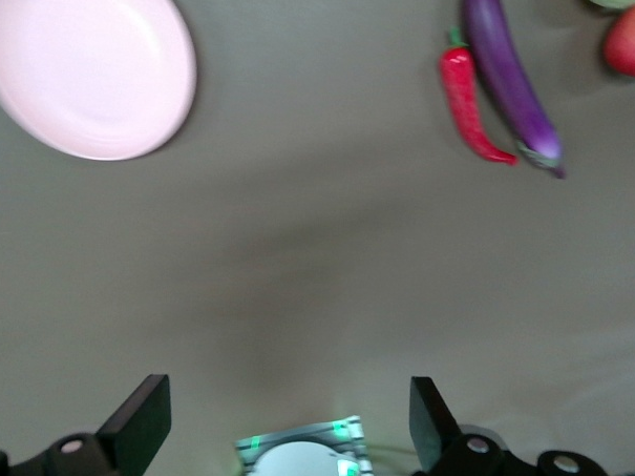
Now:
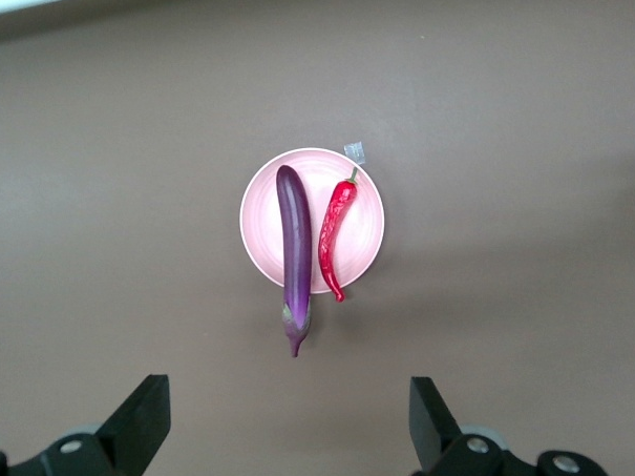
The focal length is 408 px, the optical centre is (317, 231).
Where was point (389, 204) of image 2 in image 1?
[196, 28]
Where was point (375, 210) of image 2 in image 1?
[174, 36]
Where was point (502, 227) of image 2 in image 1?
[341, 46]
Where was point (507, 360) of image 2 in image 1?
[364, 209]
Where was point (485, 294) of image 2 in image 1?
[331, 135]
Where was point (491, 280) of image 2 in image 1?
[336, 116]
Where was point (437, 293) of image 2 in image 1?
[275, 141]
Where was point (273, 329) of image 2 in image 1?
[86, 214]
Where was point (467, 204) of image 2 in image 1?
[295, 18]
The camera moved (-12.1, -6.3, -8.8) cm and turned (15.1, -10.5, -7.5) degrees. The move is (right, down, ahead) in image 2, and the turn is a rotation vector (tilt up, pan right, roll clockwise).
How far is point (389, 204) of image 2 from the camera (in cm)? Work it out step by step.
Same point in image 1: (196, 28)
Lens distortion: small
Without the rotation = (196, 28) rotated by (-15.1, 10.5, 7.5) degrees = (299, 145)
Shift in x = 299 - 389 = -90 px
Pixels from centre = 299 - 317 = -18 px
Depth = (focal length · move right - pixels from centre · move ahead) / shift = (408 · (-12.1) - (-18) · (-8.8)) / (-90) = (-4936.8 - 158.4) / (-90) = -5095.2 / (-90) = 56.6 cm
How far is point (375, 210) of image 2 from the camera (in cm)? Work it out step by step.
Same point in image 1: (174, 36)
Lens distortion: small
Without the rotation = (174, 36) rotated by (-15.1, 10.5, 7.5) degrees = (279, 151)
Shift in x = 279 - 375 = -96 px
Pixels from centre = 279 - 317 = -38 px
Depth = (focal length · move right - pixels from centre · move ahead) / shift = (408 · (-12.1) - (-38) · (-8.8)) / (-96) = (-4936.8 - 334.4) / (-96) = -5271.2 / (-96) = 54.9 cm
